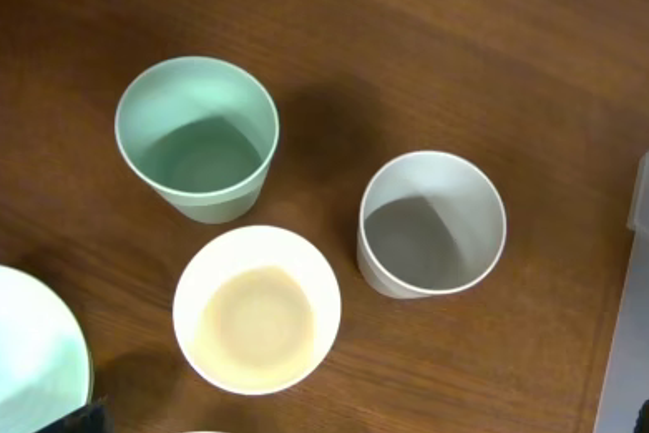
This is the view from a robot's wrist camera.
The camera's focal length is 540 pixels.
For someone behind the camera facing the same way, is the pale green cup on their right-hand side?
no
Is a left pan the correct fix for the pale green cup being off-centre?
yes
